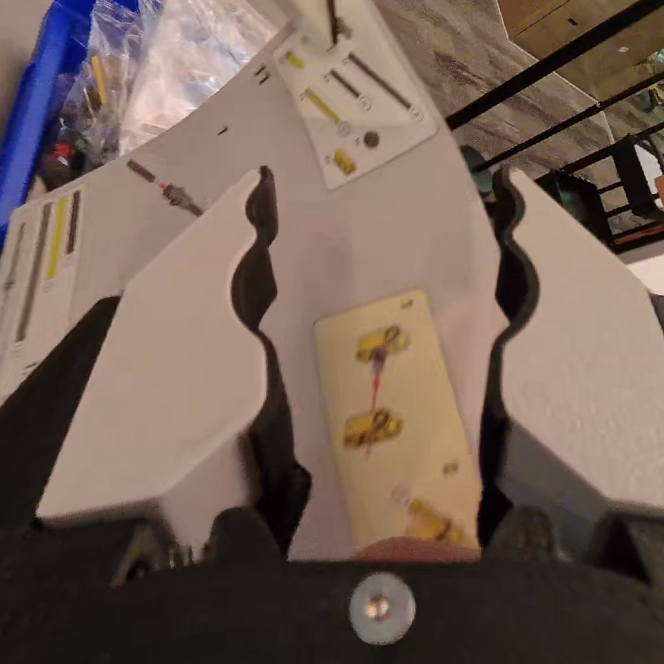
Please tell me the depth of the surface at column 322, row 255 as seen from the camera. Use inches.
6.5 in
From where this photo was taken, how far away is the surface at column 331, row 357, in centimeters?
15.2 cm
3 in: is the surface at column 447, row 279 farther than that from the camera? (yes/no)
yes
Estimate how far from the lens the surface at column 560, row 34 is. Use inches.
112.1 in
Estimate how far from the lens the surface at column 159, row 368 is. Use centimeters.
8.3 cm
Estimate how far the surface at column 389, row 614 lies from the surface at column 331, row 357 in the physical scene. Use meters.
0.095 m
